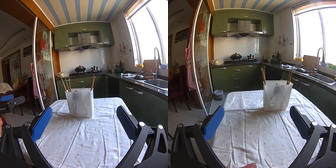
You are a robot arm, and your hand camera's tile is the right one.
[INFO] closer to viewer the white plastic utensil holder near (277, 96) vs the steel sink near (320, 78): The white plastic utensil holder
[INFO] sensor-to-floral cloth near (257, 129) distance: 0.30 m
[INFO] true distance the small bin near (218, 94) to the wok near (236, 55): 1.06 m
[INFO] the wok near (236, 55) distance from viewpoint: 1.94 m
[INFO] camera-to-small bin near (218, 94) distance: 1.74 m
